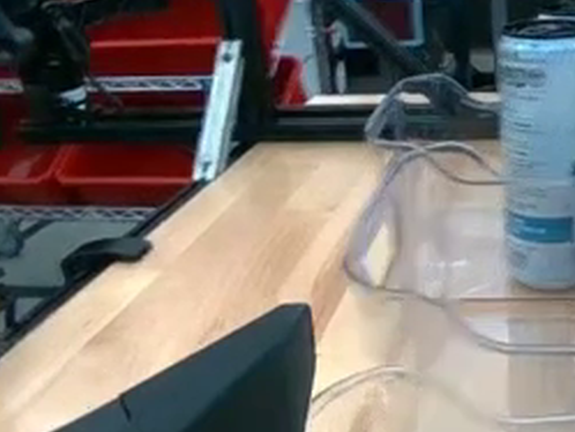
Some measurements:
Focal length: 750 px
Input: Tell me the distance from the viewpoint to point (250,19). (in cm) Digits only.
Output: 79
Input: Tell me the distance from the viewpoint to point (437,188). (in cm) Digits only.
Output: 62
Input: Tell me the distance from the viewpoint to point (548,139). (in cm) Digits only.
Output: 40
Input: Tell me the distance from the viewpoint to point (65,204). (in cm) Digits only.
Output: 222
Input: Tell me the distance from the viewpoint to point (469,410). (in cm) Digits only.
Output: 36
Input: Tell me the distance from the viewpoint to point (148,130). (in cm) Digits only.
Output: 88
